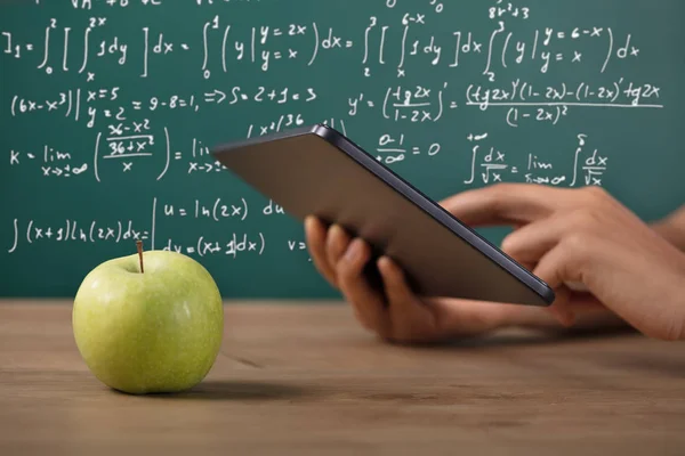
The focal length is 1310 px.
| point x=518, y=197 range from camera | 946 mm. |
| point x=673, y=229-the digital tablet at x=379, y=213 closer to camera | The digital tablet at x=379, y=213. |
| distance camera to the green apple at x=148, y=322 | 705 mm. |
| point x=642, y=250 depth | 861 mm. |
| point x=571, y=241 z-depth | 861 mm. |
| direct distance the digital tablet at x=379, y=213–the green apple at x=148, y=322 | 164 mm. |
